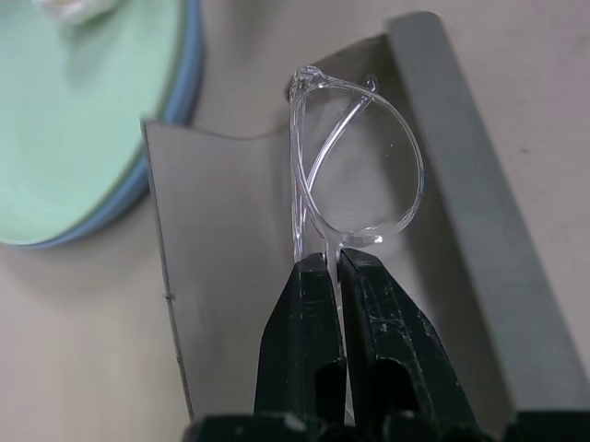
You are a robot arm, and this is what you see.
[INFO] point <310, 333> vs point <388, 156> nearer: point <310, 333>
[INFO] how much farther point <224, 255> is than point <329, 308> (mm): 53
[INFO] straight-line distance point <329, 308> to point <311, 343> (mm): 10
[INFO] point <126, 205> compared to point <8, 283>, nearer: point <126, 205>
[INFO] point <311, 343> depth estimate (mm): 64
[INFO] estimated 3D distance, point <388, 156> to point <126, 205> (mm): 130
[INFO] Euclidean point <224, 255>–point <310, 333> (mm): 65
